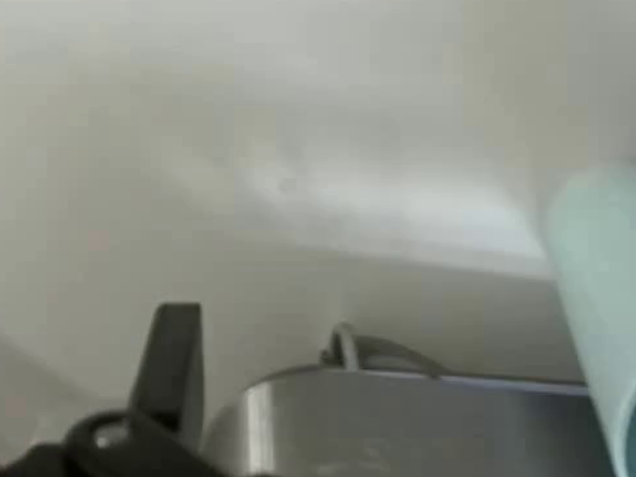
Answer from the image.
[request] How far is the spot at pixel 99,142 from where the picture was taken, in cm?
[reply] 34.9
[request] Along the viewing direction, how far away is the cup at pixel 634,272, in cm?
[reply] 28.6
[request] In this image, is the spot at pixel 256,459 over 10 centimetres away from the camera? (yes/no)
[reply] Yes.
